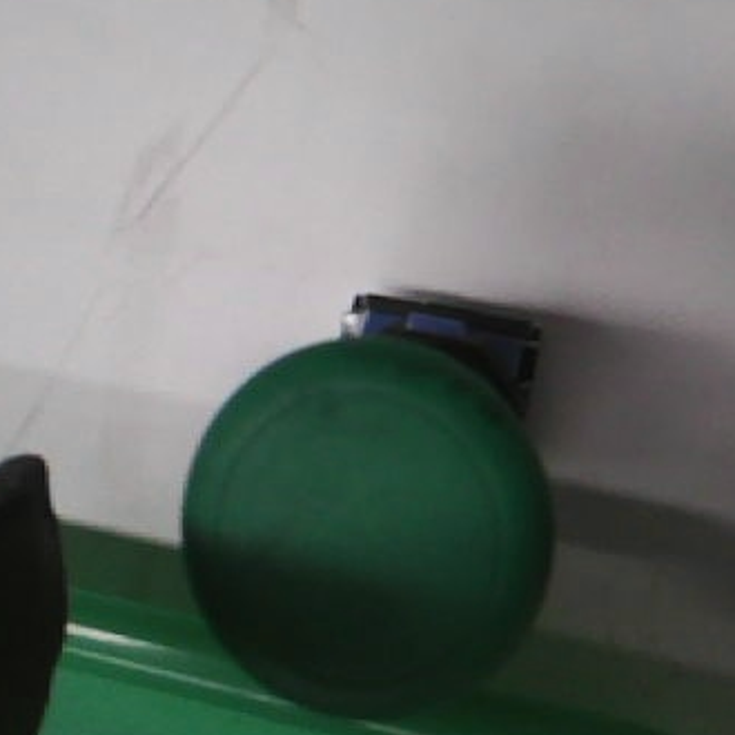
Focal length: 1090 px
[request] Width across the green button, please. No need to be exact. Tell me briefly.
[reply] About 38mm across.
